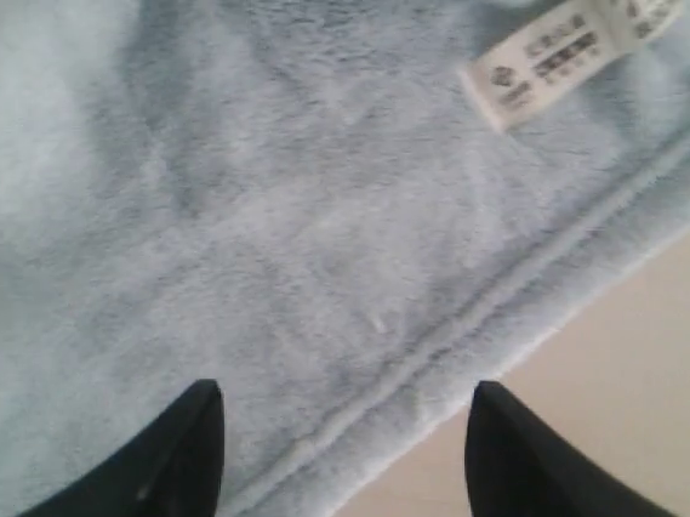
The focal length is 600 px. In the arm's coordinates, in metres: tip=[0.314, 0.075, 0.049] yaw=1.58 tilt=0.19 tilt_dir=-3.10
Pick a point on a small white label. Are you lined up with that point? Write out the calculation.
Small white label: pixel (559, 55)
Spot straight below the gripper: (347, 344)
Gap right in the picture: about 0.056 m
Gap up in the picture: about 0.081 m
Picture right, in the arm's axes = (cos(yaw), sin(yaw)) = (cos(1.58), sin(1.58)) = (-0.009, 1.000)
Picture up, in the arm's axes = (-sin(yaw), cos(yaw)) = (-1.000, -0.009)
Move = gap right * picture right + gap up * picture up = 0.056 * (-0.009, 1.000) + 0.081 * (-1.000, -0.009) = (-0.082, 0.055) m
New position = tip + move = (0.314, 0.075) + (-0.082, 0.055) = (0.232, 0.130) m
Distance to move = sqrt((-0.082)^2 + 0.055^2) = 0.099 m
Lined up (within 0.02 m)? 0.099 >= 0.02, so no
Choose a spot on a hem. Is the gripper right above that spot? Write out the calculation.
Hem: pixel (489, 301)
Spot straight below the gripper: (347, 344)
Gap right in the picture: about 0.041 m
Gap up in the picture: about 0.013 m
Picture right, in the arm's axes = (cos(yaw), sin(yaw)) = (cos(1.58), sin(1.58)) = (-0.009, 1.000)
Picture up, in the arm's axes = (-sin(yaw), cos(yaw)) = (-1.000, -0.009)
Move = gap right * picture right + gap up * picture up = 0.041 * (-0.009, 1.000) + 0.013 * (-1.000, -0.009) = (-0.013, 0.041) m
New position = tip + move = (0.314, 0.075) + (-0.013, 0.041) = (0.301, 0.116) m
Distance to move = sqrt((-0.013)^2 + 0.041^2) = 0.043 m
Lined up (within 0.02 m)? 0.043 >= 0.02, so no
